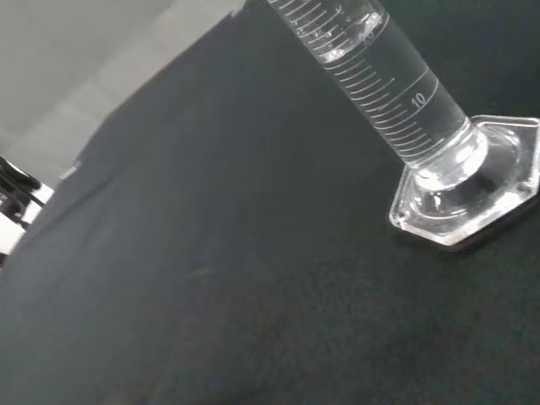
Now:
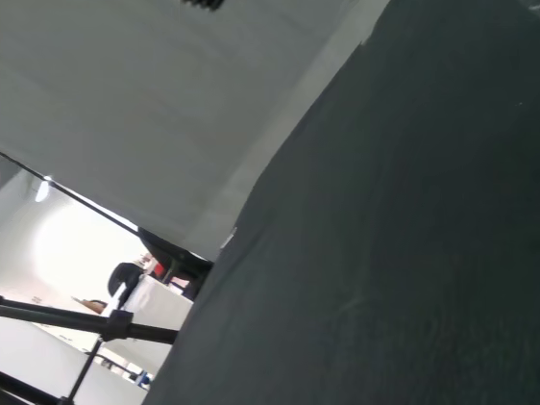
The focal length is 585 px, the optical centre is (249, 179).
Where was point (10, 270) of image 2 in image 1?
out of view
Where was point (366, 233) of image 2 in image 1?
[219, 212]
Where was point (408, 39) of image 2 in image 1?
[275, 37]
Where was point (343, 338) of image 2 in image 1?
[190, 297]
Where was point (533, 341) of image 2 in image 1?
[327, 326]
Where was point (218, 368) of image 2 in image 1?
[60, 301]
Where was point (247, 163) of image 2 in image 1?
[91, 87]
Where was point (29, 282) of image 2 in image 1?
out of view
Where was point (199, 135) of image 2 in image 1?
[43, 47]
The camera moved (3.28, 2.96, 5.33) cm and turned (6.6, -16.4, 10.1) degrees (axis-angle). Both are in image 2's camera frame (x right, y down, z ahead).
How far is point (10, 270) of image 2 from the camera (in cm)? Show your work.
Same point in image 1: out of view, so can't triangulate
Depth by eye ~ 684.0 cm
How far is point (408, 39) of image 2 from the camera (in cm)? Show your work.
Same point in image 1: (275, 37)
Lens distortion: small
Without the rotation = (275, 37) rotated by (-6.6, 16.4, -10.1) degrees = (426, 84)
Disparity in y = 84 - 39 = 45 px
Pixels from centre = 84 - 179 = -95 px
Depth = (focal length * move down - pixels from centre * move ahead) / disparity = (585 * 2.96 - (-95) * 5.33) / 45 = (1731.6 - (-506.35)) / 45 = 2237.95 / 45 = 49.7 cm
